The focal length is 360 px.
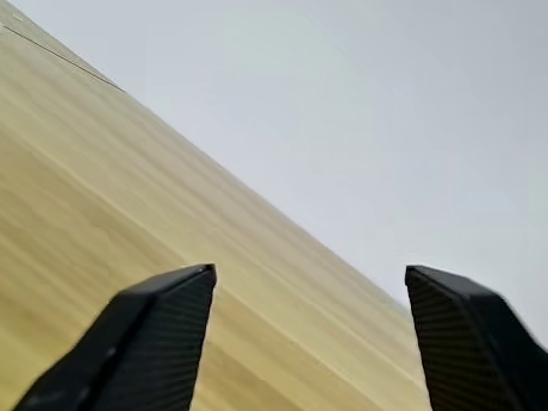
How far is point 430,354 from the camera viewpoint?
0.080 m

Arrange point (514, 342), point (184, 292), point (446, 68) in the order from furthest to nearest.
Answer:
1. point (446, 68)
2. point (184, 292)
3. point (514, 342)

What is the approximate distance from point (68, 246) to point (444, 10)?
1.964 ft

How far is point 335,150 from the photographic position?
63.4cm

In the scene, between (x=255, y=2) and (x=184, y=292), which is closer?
(x=184, y=292)

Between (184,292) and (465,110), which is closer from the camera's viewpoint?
(184,292)

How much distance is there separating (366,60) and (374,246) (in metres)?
0.318

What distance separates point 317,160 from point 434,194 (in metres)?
0.214

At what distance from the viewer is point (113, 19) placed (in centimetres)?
64.5

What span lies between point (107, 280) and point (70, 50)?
0.563 metres

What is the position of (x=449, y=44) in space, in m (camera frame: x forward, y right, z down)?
(0.563, 0.276, -0.251)

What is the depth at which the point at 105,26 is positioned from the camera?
0.650m

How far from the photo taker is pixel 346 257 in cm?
65.9

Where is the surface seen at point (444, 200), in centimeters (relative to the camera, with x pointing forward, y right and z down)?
(61.2, 30.0, -0.9)

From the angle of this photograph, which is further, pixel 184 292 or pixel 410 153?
pixel 410 153

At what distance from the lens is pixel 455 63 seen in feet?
1.861

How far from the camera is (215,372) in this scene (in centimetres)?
22.1

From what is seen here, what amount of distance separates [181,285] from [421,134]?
60.4 centimetres

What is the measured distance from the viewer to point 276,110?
63.9cm

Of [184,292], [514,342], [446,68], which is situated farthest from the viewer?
[446,68]

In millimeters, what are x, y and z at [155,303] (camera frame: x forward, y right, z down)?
(70, -23, 19)

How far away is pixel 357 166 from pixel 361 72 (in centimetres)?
15.4

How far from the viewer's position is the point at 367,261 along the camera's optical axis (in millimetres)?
654
